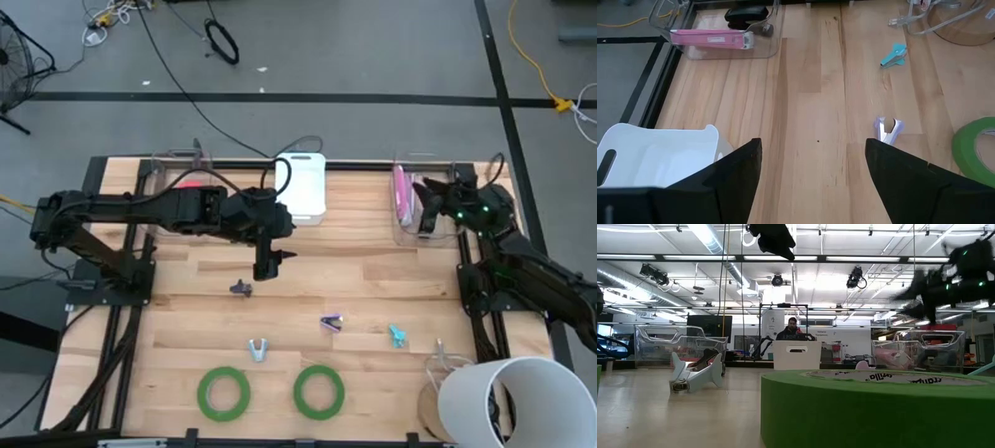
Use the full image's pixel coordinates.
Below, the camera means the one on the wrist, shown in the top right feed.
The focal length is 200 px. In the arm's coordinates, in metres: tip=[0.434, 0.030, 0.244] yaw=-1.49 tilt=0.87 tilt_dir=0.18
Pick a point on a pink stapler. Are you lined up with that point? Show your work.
Pink stapler: pixel (712, 39)
Spot straight below the gripper: (822, 201)
Error right in the image ≈ -0.211 m
Error up in the image ≈ 0.310 m
Image right, in the arm's axes = (cos(yaw), sin(yaw)) = (cos(-1.49), sin(-1.49)) = (0.081, -0.997)
Image up, in the arm's axes = (-sin(yaw), cos(yaw)) = (0.997, 0.081)
Move = error right × image right + error up × image up = -0.211 × (0.081, -0.997) + 0.310 × (0.997, 0.081) = (0.292, 0.235) m
Target = tip + move = (0.434, 0.030) + (0.292, 0.235) = (0.726, 0.265) m
Distance to move = √(0.292² + 0.235²) = 0.375 m
Lined up (within 0.02 m)? 0.375 ≥ 0.02, so no
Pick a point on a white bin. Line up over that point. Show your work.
White bin: pixel (653, 156)
Spot straight below the gripper: (822, 201)
Error right in the image ≈ -0.314 m
Error up in the image ≈ 0.081 m
Image right, in the arm's axes = (cos(yaw), sin(yaw)) = (cos(-1.49), sin(-1.49)) = (0.081, -0.997)
Image up, in the arm's axes = (-sin(yaw), cos(yaw)) = (0.997, 0.081)
Move = error right × image right + error up × image up = -0.314 × (0.081, -0.997) + 0.081 × (0.997, 0.081) = (0.055, 0.320) m
Target = tip + move = (0.434, 0.030) + (0.055, 0.320) = (0.489, 0.350) m
Distance to move = √(0.055² + 0.320²) = 0.325 m
Lined up to begin with (within 0.02 m)? 0.325 ≥ 0.02, so no
